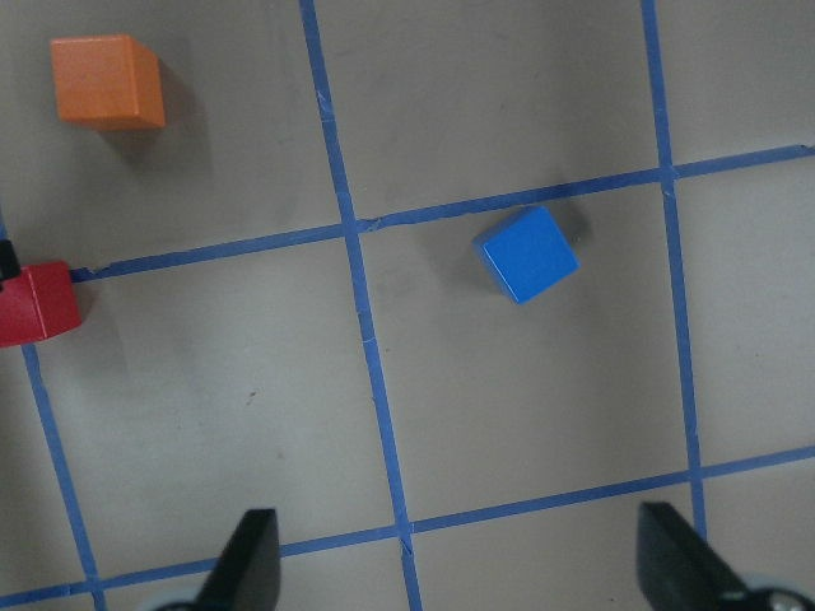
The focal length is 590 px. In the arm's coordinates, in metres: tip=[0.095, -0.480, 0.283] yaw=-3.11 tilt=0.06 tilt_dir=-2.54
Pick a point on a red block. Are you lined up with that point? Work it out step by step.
Red block: pixel (38, 299)
Spot straight below the gripper: (409, 351)
Gap right in the picture ≈ -0.241 m
Gap up in the picture ≈ 0.050 m
Picture right, in the arm's axes = (cos(yaw), sin(yaw)) = (cos(-3.11), sin(-3.11)) = (-1.000, -0.032)
Picture up, in the arm's axes = (-sin(yaw), cos(yaw)) = (0.032, -1.000)
Move = gap right × picture right + gap up × picture up = -0.241 × (-1.000, -0.032) + 0.050 × (0.032, -1.000) = (0.243, -0.042) m
New position = tip + move = (0.095, -0.480) + (0.243, -0.042) = (0.338, -0.522) m
Distance to move = √(0.243² + (-0.042)²) = 0.247 m
Lined up (within 0.02 m)? 0.247 ≥ 0.02, so no
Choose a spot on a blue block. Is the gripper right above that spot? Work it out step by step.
Blue block: pixel (525, 251)
Spot straight below the gripper: (409, 351)
Gap right in the picture ≈ 0.076 m
Gap up in the picture ≈ 0.073 m
Picture right, in the arm's axes = (cos(yaw), sin(yaw)) = (cos(-3.11), sin(-3.11)) = (-1.000, -0.032)
Picture up, in the arm's axes = (-sin(yaw), cos(yaw)) = (0.032, -1.000)
Move = gap right × picture right + gap up × picture up = 0.076 × (-1.000, -0.032) + 0.073 × (0.032, -1.000) = (-0.074, -0.075) m
New position = tip + move = (0.095, -0.480) + (-0.074, -0.075) = (0.021, -0.555) m
Distance to move = √((-0.074)² + (-0.075)²) = 0.105 m
Lined up (within 0.02 m)? 0.105 ≥ 0.02, so no
